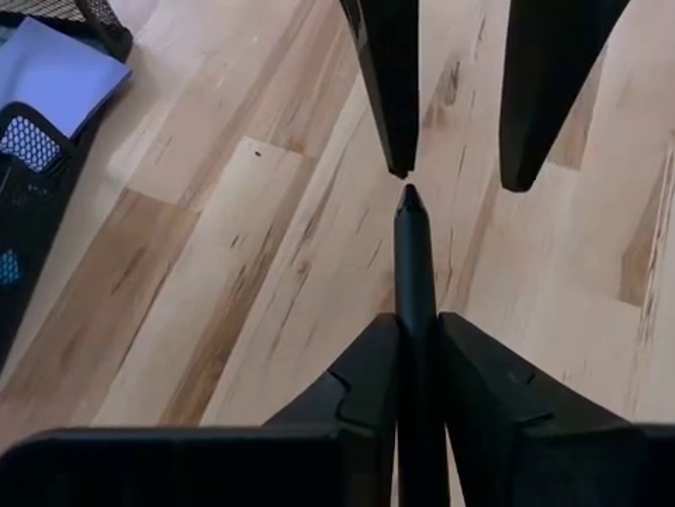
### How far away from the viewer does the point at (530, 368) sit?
roughly 7.3cm

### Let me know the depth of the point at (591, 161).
roughly 23.3cm

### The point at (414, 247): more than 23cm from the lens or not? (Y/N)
N

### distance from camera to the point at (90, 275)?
roughly 23.1cm

